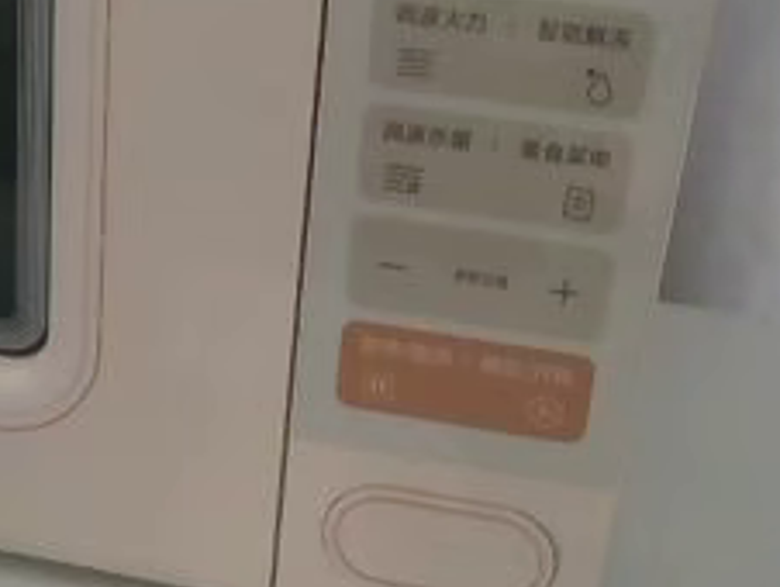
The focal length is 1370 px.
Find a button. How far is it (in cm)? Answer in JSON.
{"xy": [446, 271], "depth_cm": 30.8}
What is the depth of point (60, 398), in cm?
34.6
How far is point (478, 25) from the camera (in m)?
0.287
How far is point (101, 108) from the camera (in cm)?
31.5
